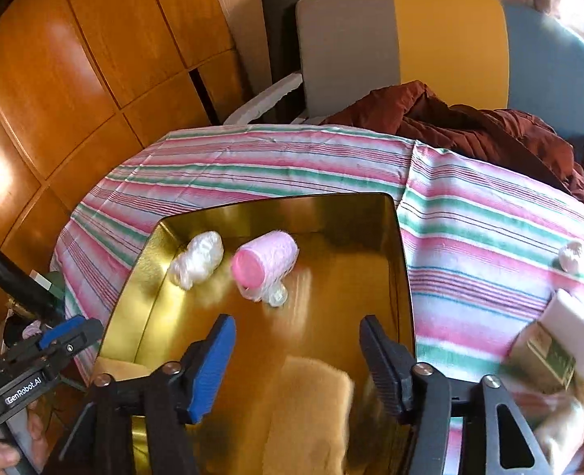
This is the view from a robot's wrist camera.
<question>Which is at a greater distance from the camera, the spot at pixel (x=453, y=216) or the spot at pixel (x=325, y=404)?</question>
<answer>the spot at pixel (x=453, y=216)</answer>
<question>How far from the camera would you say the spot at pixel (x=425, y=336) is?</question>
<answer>around 174 millimetres</answer>
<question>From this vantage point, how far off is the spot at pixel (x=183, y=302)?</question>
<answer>around 261 millimetres</answer>
